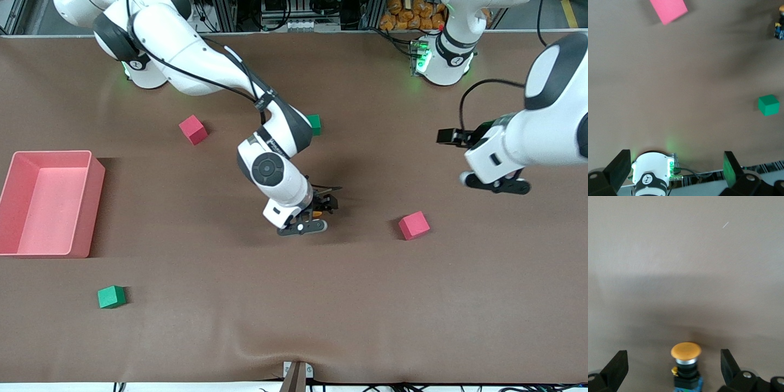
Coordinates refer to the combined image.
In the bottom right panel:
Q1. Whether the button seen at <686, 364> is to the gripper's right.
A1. yep

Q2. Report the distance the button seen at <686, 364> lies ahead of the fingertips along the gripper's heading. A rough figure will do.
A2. 3 centimeters

